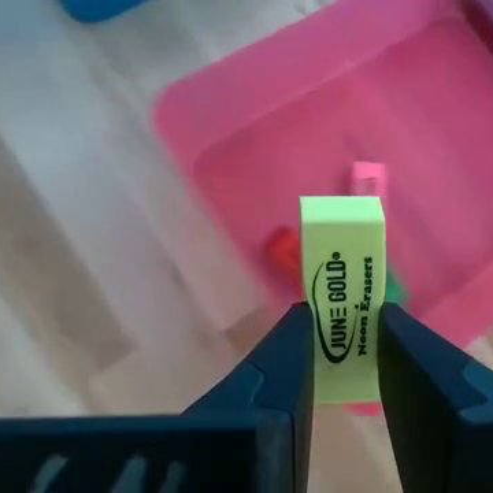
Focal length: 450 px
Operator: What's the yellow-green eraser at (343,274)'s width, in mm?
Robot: Around 18 millimetres across.
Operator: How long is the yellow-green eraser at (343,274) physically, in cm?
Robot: It's about 4.8 centimetres long.
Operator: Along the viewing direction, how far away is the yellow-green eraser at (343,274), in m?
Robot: Around 0.099 metres.
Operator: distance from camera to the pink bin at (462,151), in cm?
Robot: The camera is 31.0 centimetres from the pink bin at (462,151).
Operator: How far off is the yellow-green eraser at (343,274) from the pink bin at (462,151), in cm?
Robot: Around 24.5 centimetres.
